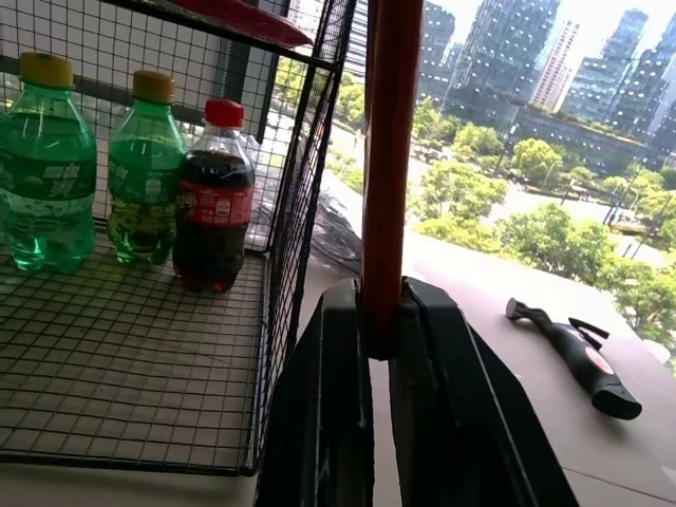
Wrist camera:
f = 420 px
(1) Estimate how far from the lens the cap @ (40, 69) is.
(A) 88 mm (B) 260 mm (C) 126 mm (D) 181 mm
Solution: B
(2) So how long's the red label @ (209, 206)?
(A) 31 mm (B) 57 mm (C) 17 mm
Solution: B
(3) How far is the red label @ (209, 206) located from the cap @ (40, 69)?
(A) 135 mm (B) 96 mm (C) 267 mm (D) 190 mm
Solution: A
